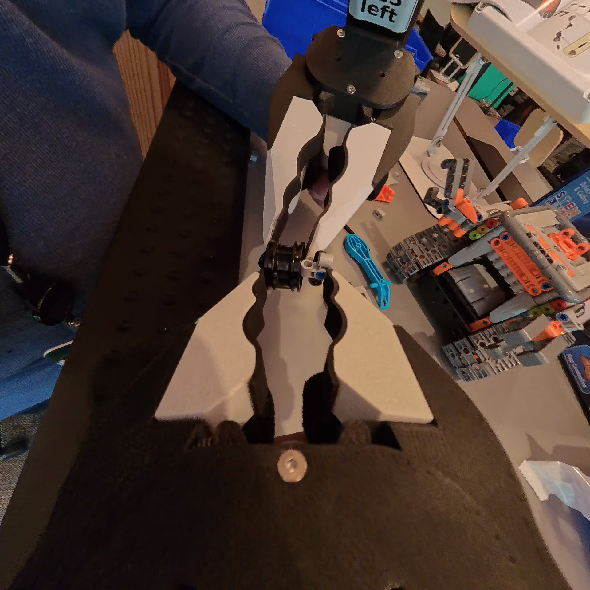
In the real scene, the spot at pixel <503, 588> and the spot at pixel <289, 359> are separated by 18 cm, point to point.
Taking depth into account, the spot at pixel <563, 22> and the spot at pixel <481, 252> are 31 cm apart.
The spot at pixel <481, 252> is at a depth of 23 cm.
For the spot at pixel <179, 375> versus the spot at pixel <503, 588>, the deeper object is the spot at pixel <179, 375>.
